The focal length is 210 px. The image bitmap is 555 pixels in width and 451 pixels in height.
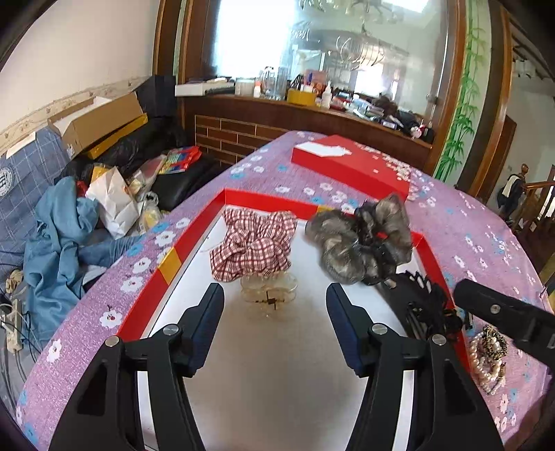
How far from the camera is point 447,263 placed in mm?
237

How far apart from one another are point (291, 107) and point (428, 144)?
548 mm

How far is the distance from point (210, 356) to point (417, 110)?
3.365 ft

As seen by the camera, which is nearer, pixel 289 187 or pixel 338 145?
pixel 289 187

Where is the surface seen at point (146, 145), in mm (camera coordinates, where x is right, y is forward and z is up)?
(-552, 733, 370)

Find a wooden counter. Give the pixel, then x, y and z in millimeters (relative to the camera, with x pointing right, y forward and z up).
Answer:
(295, 117), at (72, 720, 430)

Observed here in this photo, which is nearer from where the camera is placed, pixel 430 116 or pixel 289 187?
pixel 289 187

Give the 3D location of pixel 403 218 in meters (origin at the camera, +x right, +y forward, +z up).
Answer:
(0.121, 0.176, 0.013)

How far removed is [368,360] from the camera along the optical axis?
61mm

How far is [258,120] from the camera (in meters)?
0.780

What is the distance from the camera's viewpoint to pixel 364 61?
0.630m

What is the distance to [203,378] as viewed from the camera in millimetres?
109

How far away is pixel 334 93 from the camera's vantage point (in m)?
0.770

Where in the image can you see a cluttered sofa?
[52, 208]

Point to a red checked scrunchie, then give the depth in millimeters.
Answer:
[253,246], 168 millimeters

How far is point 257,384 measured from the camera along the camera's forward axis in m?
0.112

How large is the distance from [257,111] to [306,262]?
2.512 ft

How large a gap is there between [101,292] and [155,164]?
0.828 m

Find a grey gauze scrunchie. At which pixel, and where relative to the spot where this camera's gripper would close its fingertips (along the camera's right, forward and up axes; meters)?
(360, 239), offset (0.078, 0.055, 0.028)

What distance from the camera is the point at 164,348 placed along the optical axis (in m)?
0.061

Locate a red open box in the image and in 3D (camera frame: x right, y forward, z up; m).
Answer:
(194, 239), at (-0.076, 0.189, -0.007)

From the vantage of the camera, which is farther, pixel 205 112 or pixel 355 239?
pixel 205 112
